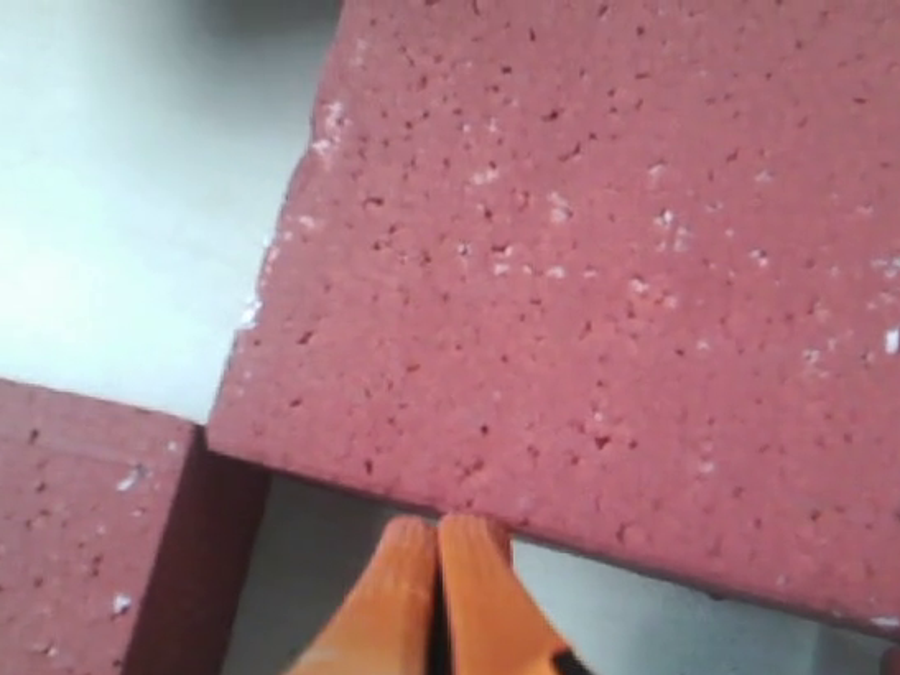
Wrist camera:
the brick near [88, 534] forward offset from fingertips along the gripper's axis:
0.7 centimeters
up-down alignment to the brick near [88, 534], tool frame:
up by 0.3 centimeters
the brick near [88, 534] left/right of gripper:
left
